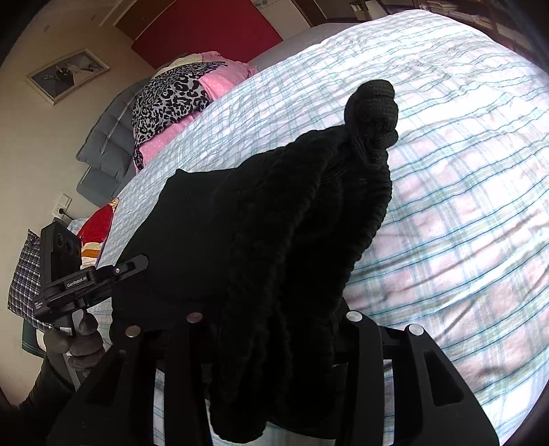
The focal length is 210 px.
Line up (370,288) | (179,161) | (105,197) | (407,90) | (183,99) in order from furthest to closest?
(105,197) → (183,99) → (179,161) → (407,90) → (370,288)

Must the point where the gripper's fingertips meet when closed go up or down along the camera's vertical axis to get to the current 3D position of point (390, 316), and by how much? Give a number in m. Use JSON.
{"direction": "down", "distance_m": 0.020}

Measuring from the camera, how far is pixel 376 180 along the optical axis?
8.8 cm

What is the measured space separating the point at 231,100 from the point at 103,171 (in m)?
1.268

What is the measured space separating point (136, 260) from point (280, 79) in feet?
1.426

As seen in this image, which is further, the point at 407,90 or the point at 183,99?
the point at 183,99

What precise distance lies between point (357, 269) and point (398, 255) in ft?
0.100

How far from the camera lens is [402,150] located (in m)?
0.154

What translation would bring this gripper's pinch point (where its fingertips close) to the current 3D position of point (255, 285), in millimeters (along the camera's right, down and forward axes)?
(-7, -15, -59)

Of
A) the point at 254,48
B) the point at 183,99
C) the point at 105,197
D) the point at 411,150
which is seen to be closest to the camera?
the point at 411,150

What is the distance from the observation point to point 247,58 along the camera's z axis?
2.399 metres

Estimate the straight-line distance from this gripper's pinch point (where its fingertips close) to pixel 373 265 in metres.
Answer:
0.069

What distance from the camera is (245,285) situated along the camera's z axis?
7.1 cm

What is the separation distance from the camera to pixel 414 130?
15.2cm

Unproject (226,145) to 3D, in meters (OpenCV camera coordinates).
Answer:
(-0.088, -0.152, 0.383)

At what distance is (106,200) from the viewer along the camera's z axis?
1122mm

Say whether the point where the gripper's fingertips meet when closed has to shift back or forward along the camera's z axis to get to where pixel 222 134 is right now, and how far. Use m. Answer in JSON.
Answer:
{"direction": "forward", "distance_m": 0.291}

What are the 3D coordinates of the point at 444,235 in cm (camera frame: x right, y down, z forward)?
(11.4, 0.8, 10.4)

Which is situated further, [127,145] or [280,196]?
[127,145]

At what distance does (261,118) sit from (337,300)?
358 mm

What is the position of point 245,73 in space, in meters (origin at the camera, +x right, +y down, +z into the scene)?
(-0.192, -1.080, 1.219)

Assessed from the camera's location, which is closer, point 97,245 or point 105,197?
point 97,245

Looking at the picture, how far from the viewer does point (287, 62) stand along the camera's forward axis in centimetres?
40.1

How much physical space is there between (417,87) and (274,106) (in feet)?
0.836

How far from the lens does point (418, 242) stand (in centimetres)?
11.6

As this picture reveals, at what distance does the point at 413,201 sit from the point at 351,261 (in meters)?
0.089

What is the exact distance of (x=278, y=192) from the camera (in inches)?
3.02
